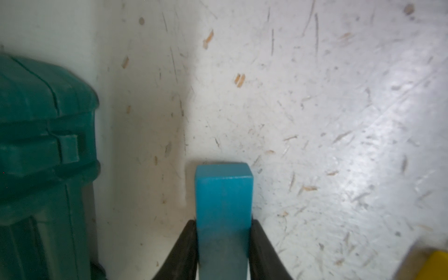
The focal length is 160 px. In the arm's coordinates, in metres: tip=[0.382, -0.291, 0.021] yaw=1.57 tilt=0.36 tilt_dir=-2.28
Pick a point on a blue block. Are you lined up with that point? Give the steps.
Blue block: pixel (223, 182)
Where the gripper would land: (223, 227)
Offset right in the picture: about 0.004 m
Offset up in the picture: about 0.035 m
Picture right, in the arm's axes = (cos(yaw), sin(yaw)) = (cos(1.57), sin(1.57)) = (0.001, 1.000)
Picture up, in the arm's axes = (-sin(yaw), cos(yaw)) = (-1.000, 0.001)
Move = offset right * picture right + offset up * picture up = 0.004 * (0.001, 1.000) + 0.035 * (-1.000, 0.001) = (-0.035, 0.004) m
Goal = tip + move = (0.382, -0.291) + (-0.035, 0.004) = (0.347, -0.287) m
Length of the move = sqrt((-0.035)^2 + 0.004^2) = 0.035 m
Lined up (within 0.02 m)? 0.035 >= 0.02, so no
